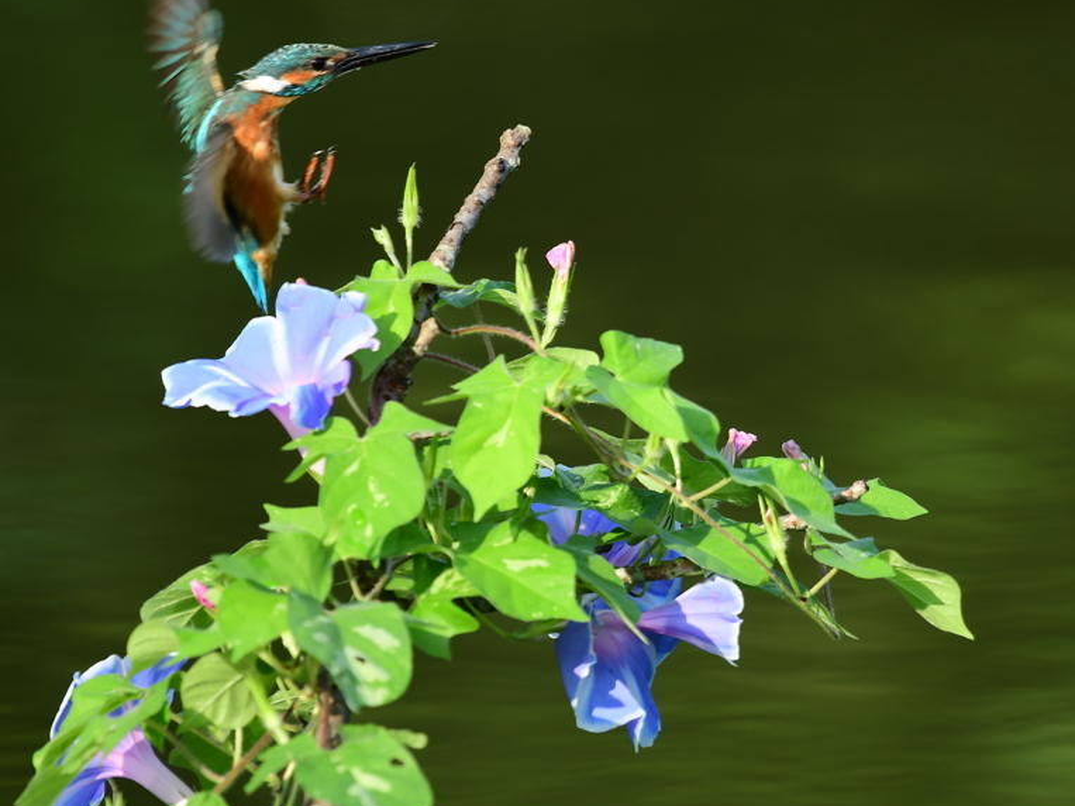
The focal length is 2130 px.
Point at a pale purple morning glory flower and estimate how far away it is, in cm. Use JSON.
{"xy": [629, 655], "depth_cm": 72.4}
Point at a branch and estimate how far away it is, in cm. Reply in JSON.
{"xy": [445, 262], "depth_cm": 72.1}
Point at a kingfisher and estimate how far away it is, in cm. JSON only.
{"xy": [241, 127], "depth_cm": 85.4}
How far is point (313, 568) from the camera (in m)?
0.654
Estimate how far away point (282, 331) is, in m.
0.686
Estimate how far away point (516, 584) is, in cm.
66.6
